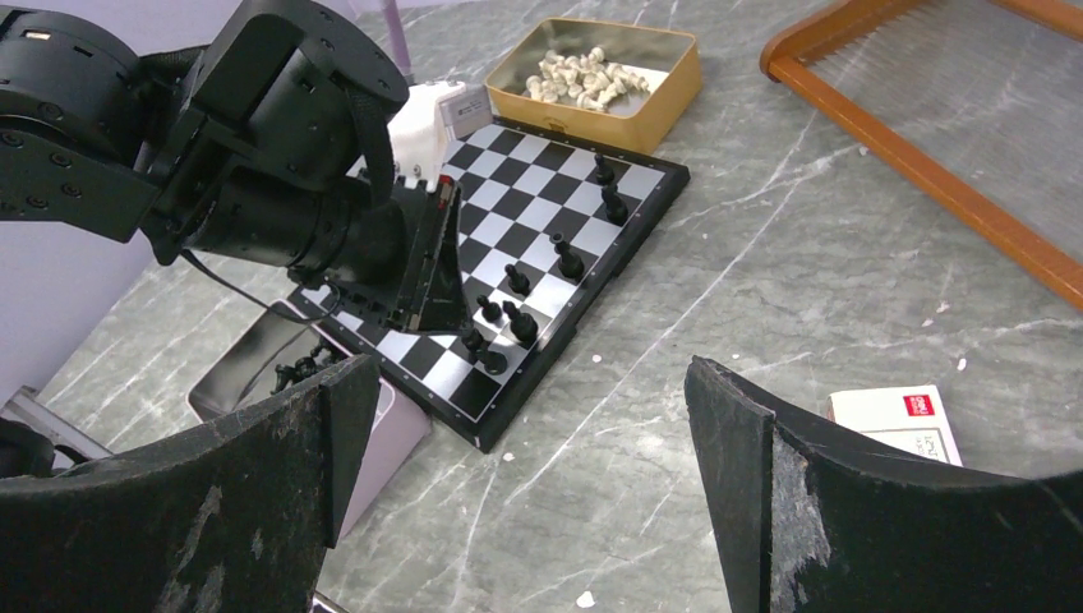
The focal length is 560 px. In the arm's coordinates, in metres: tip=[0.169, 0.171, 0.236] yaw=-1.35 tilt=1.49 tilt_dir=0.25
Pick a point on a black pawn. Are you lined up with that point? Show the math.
Black pawn: at (524, 326)
Going straight down, the gripper lands at: (668, 545)
Offset right in the image: about -0.086 m
Offset up in the image: about 0.156 m
Image right, in the arm's axes = (cos(yaw), sin(yaw)) = (cos(-1.35), sin(-1.35)) = (0.219, -0.976)
Image up, in the arm's axes = (-sin(yaw), cos(yaw)) = (0.976, 0.219)
Move = offset right * image right + offset up * image up = -0.086 * (0.219, -0.976) + 0.156 * (0.976, 0.219) = (0.133, 0.118) m
New position = tip + move = (0.169, 0.171) + (0.133, 0.118) = (0.302, 0.289) m
Distance to move = sqrt(0.133^2 + 0.118^2) = 0.178 m
Lined up (within 0.02 m)? 0.178 >= 0.02, so no
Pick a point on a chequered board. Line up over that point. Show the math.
Chequered board: at (520, 166)
Going straight down, the gripper lands at: (668, 545)
Offset right in the image: about -0.097 m
Offset up in the image: about 0.340 m
Image right, in the arm's axes = (cos(yaw), sin(yaw)) = (cos(-1.35), sin(-1.35)) = (0.219, -0.976)
Image up, in the arm's axes = (-sin(yaw), cos(yaw)) = (0.976, 0.219)
Move = offset right * image right + offset up * image up = -0.097 * (0.219, -0.976) + 0.340 * (0.976, 0.219) = (0.311, 0.169) m
New position = tip + move = (0.169, 0.171) + (0.311, 0.169) = (0.480, 0.340) m
Distance to move = sqrt(0.311^2 + 0.169^2) = 0.354 m
Lined up already (within 0.02 m)? 0.354 >= 0.02, so no
